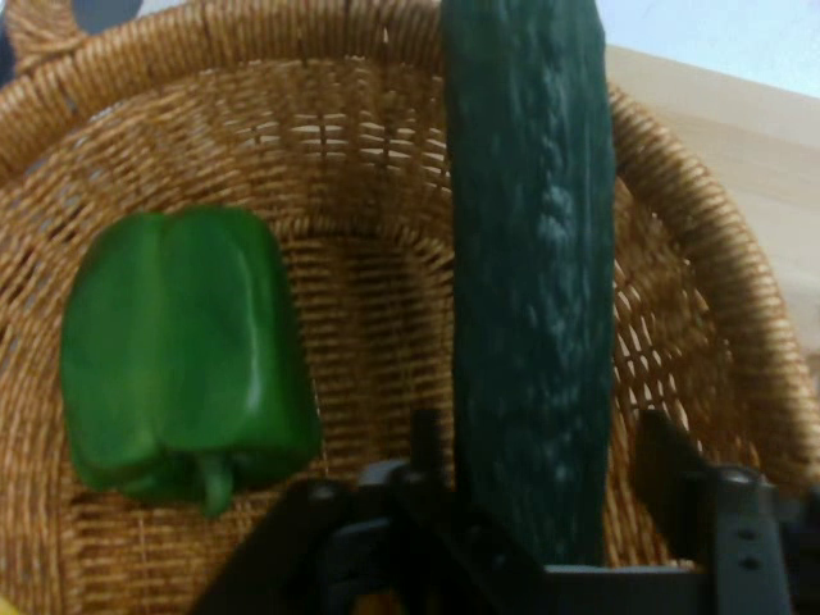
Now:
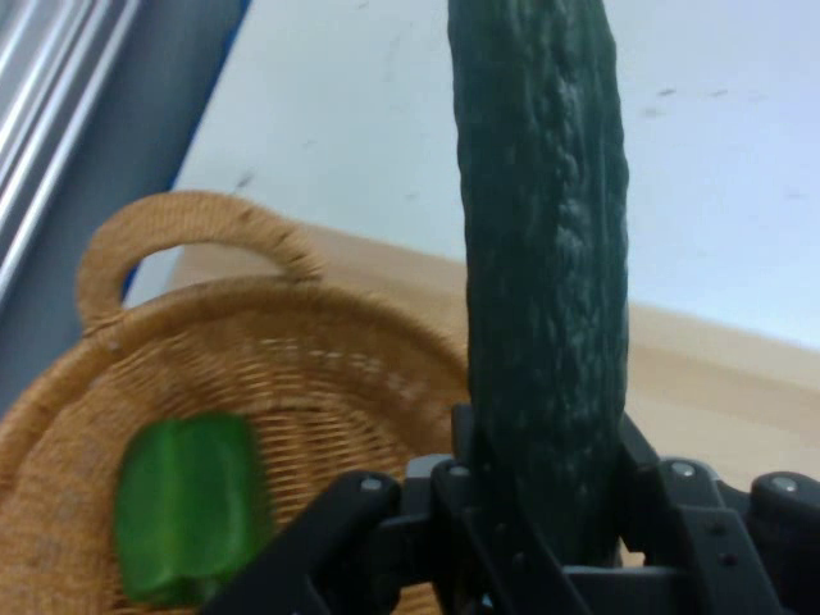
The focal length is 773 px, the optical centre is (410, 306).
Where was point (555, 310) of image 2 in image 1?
moved
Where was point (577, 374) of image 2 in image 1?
moved
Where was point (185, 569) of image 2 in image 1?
[172, 436]
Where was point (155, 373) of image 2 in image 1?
[135, 163]
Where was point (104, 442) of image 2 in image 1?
[58, 261]
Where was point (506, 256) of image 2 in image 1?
moved
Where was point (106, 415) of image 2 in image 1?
[62, 221]
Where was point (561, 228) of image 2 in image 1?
moved
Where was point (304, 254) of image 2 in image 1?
out of view
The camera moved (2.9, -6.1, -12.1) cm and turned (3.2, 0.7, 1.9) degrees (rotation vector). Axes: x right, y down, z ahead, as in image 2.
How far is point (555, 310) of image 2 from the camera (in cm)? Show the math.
Same point in image 1: it moved, so can't triangulate
Estimated depth: about 14.0 cm
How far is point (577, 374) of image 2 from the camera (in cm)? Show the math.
Same point in image 1: it moved, so can't triangulate
Estimated depth: about 14.2 cm
